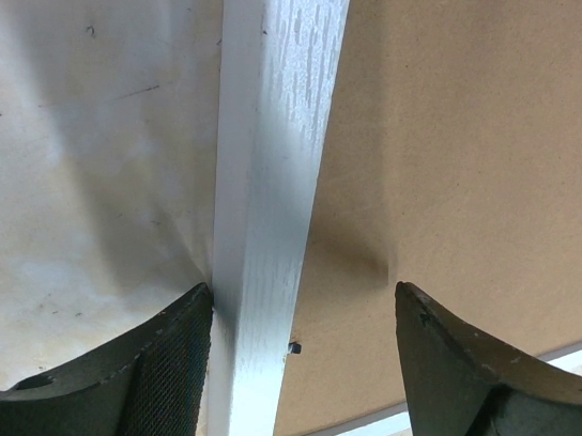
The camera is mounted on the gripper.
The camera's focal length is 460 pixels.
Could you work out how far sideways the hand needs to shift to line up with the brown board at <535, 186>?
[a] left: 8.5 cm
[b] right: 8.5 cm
b
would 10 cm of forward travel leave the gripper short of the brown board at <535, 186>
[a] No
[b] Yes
a
